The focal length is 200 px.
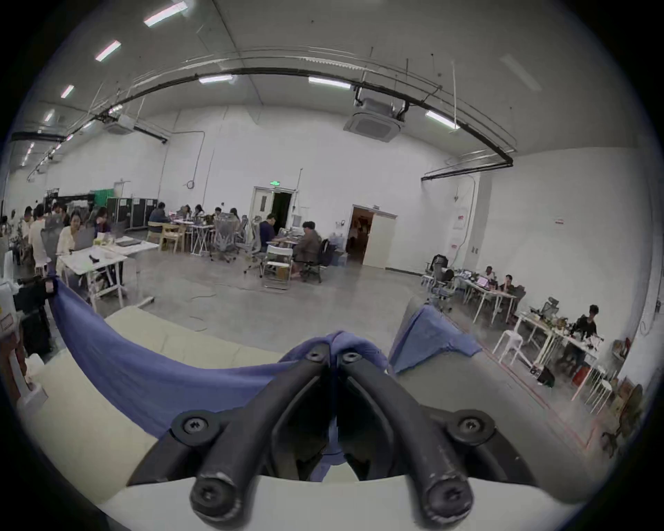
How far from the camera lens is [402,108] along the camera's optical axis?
8.573ft

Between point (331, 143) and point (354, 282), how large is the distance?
4925 millimetres

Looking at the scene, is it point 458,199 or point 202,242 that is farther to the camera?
point 458,199

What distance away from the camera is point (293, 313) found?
2.745 meters

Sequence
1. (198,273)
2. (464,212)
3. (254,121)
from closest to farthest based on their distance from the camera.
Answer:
(198,273)
(254,121)
(464,212)

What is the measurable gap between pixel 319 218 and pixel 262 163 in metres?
2.875

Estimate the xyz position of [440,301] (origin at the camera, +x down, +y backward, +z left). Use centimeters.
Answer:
(90.0, -439.4, -272.0)

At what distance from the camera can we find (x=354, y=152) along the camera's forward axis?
6.219 meters

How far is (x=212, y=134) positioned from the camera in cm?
549.6

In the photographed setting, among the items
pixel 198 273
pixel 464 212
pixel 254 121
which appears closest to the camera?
pixel 198 273

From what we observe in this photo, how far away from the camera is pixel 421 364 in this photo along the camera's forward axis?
78.2cm

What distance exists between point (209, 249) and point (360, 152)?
230.21 inches

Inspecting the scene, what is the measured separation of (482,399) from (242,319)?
2.472 meters

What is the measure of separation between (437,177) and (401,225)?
89.40 inches

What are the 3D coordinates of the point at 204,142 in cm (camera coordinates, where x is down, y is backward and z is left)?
(-472.4, -552.9, 490.4)

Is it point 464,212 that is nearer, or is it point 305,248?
point 305,248

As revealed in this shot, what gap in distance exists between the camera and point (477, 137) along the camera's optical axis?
256.8cm

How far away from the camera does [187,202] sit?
601.4cm

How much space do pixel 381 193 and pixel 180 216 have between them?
262.53 inches

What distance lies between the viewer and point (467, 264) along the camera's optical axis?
20.271 feet

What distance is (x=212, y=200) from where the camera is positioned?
614.4 centimetres

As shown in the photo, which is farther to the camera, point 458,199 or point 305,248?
point 458,199

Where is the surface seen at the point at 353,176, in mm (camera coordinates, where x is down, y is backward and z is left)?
(-3148, -6440, -772)
